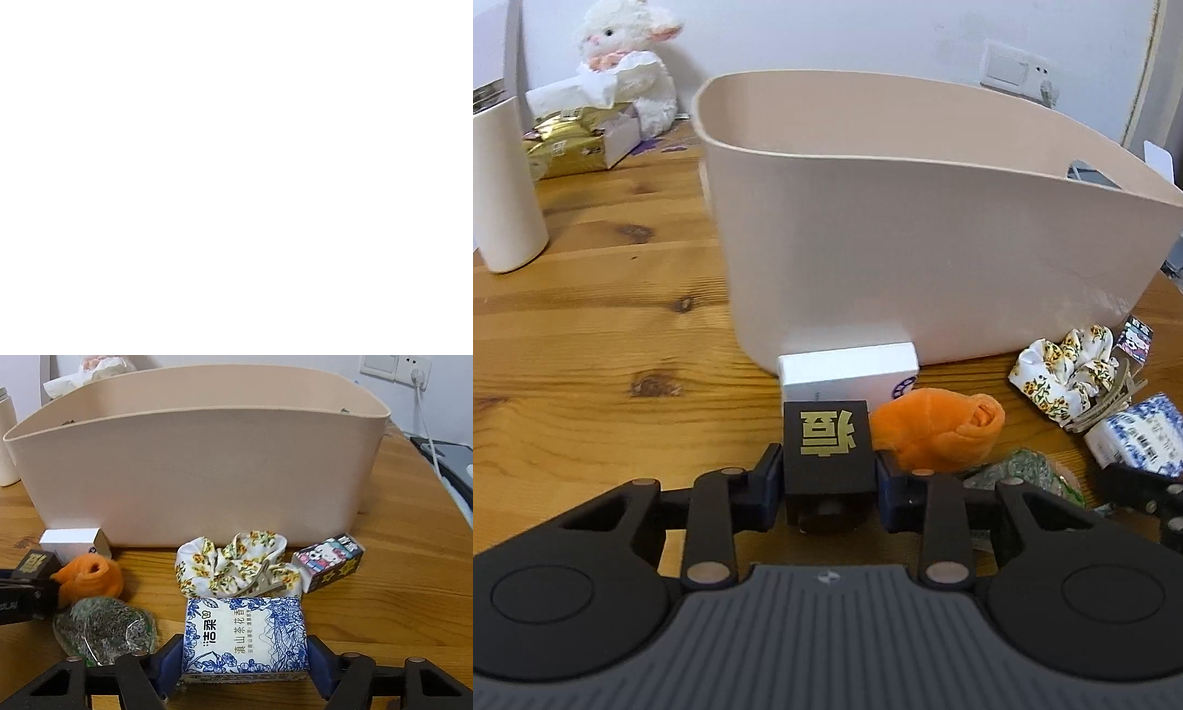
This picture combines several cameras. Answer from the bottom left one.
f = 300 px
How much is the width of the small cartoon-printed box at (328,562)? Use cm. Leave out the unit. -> 3.0
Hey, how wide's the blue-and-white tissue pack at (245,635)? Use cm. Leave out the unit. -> 5.7
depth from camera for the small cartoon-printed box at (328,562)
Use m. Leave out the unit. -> 0.199
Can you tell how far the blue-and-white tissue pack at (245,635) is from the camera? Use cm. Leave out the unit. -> 13.3
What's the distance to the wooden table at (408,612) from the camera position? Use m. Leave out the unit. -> 0.198
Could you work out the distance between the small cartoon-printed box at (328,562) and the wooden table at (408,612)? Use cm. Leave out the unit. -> 7.4
